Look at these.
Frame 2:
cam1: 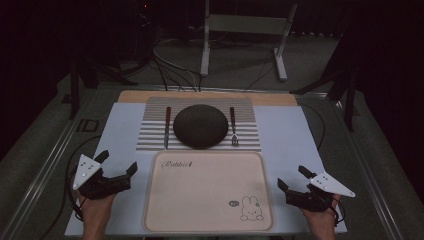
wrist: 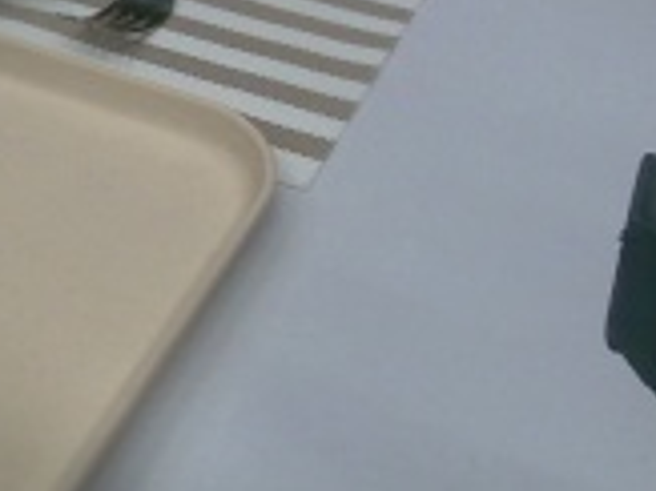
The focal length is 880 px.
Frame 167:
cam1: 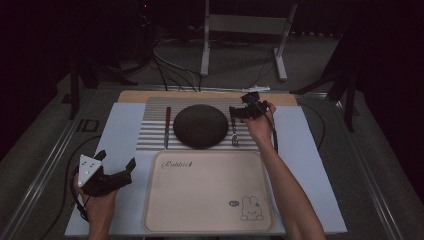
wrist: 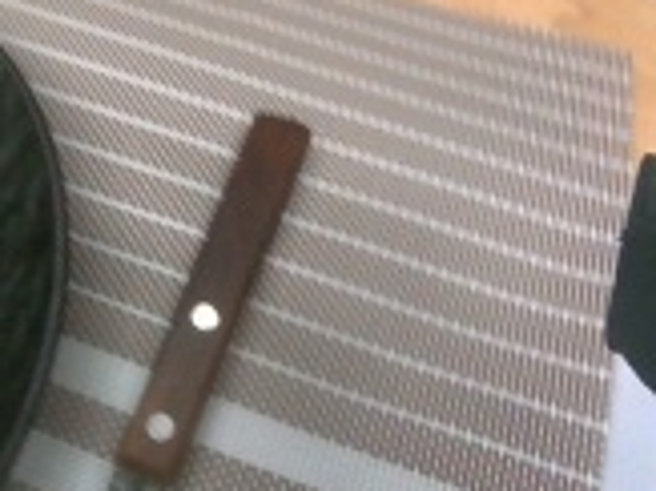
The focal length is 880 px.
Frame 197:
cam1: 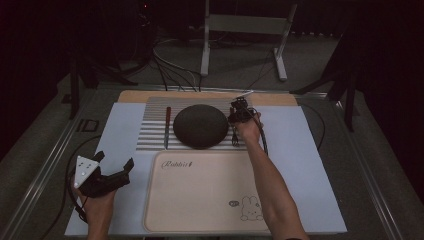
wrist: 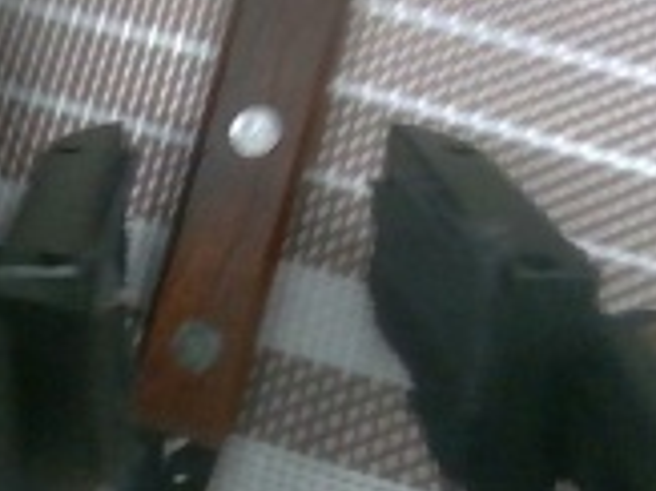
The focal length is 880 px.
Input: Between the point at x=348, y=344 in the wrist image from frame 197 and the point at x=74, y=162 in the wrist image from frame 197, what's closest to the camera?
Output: point at x=74, y=162 in the wrist image from frame 197
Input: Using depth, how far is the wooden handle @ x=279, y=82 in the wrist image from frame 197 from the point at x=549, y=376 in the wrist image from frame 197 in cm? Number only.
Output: 5
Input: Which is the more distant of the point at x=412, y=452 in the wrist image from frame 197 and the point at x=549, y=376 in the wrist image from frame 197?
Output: point at x=412, y=452 in the wrist image from frame 197
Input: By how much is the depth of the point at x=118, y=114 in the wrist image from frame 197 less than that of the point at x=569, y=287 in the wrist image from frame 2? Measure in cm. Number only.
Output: 13
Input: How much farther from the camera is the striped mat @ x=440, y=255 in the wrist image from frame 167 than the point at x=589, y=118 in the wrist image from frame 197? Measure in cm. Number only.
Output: 11
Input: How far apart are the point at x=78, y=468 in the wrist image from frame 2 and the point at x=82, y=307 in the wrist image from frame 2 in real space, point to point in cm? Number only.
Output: 5
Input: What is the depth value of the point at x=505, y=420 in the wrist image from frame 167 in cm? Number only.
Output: 21
